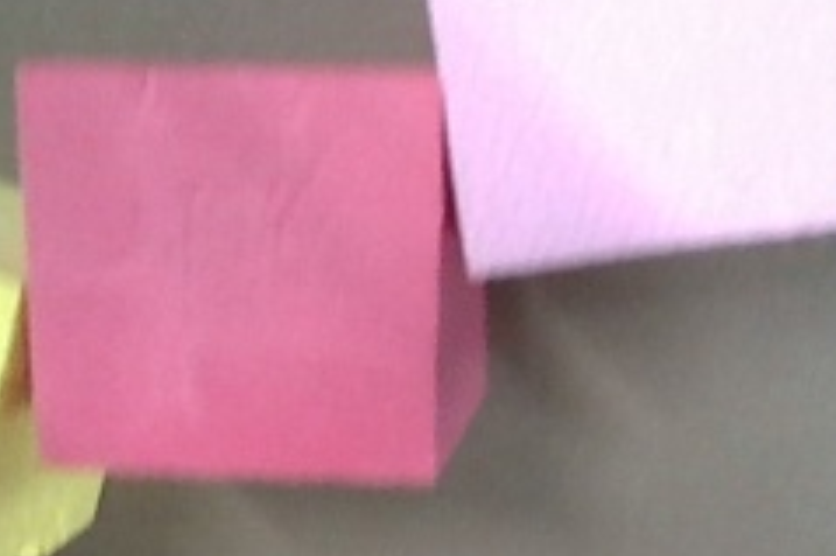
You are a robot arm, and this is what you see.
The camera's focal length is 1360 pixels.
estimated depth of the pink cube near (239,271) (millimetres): 194
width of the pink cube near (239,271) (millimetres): 62
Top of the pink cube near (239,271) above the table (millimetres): 59
